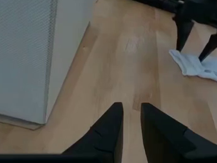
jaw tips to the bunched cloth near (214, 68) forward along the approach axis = 30.3 centimeters
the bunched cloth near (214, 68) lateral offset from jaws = 19.6 centimeters to the right
